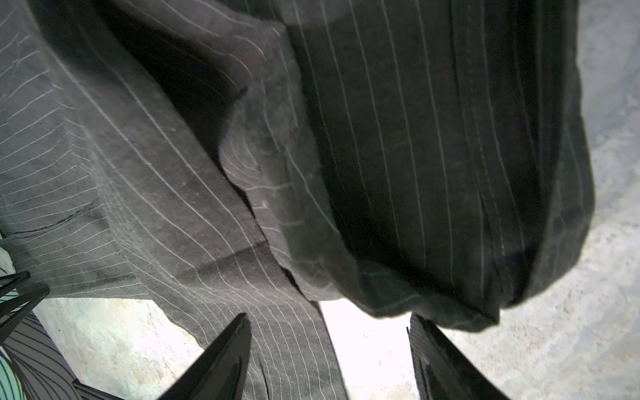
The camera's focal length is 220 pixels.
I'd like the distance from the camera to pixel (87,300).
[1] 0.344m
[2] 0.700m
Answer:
[1] 0.344m
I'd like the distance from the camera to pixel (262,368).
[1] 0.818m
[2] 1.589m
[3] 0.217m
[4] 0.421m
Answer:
[3] 0.217m
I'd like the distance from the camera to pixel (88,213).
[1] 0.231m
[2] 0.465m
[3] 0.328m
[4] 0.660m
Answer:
[1] 0.231m
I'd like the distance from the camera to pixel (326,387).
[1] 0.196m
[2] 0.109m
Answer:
[1] 0.196m
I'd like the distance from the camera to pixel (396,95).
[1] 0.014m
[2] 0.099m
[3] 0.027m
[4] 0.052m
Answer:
[2] 0.099m
